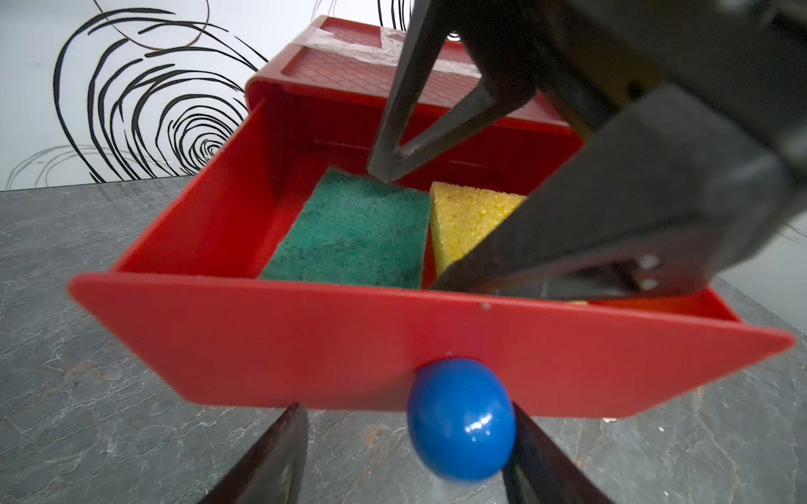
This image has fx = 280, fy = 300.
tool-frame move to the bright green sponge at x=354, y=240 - Left: 2.3 centimetres / up: 2.9 centimetres / forward: 6.8 centimetres.
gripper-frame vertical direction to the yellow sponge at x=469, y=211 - Up.
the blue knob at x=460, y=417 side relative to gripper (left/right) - Right.
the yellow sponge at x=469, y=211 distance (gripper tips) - 10.3 centimetres.
